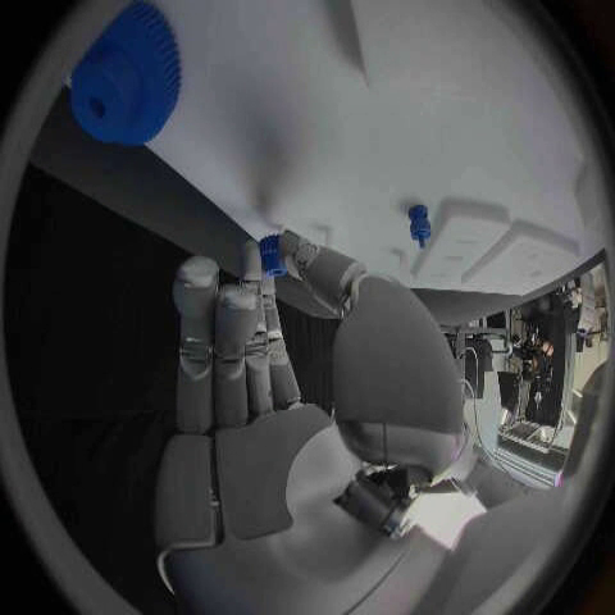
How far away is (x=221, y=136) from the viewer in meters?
0.07

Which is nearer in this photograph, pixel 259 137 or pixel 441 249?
pixel 259 137

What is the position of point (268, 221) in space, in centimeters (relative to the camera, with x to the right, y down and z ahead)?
(-2.9, -5.8, 13.7)

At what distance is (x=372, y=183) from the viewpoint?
8.6cm

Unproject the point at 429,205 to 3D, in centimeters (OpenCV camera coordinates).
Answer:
(8.3, -5.3, 8.7)

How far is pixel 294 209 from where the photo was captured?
12.0cm

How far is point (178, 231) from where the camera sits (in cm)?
16.6

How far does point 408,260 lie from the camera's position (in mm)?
159

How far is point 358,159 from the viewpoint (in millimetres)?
73

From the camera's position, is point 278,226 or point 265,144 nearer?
point 265,144

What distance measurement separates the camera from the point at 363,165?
0.250ft

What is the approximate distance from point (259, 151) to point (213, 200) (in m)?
0.06

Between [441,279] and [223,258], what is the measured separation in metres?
0.30

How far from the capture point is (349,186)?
9.2 centimetres

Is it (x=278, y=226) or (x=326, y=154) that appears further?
(x=278, y=226)

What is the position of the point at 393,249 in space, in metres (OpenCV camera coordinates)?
(0.086, -0.044, 0.146)

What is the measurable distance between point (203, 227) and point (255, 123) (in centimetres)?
13.0

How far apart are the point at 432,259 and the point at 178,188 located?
0.728 feet

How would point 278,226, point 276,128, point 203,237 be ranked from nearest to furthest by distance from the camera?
1. point 276,128
2. point 278,226
3. point 203,237

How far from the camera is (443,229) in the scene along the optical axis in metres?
0.09

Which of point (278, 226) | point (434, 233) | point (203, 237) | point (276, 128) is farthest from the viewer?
point (203, 237)

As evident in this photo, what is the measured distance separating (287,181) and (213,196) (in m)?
0.06
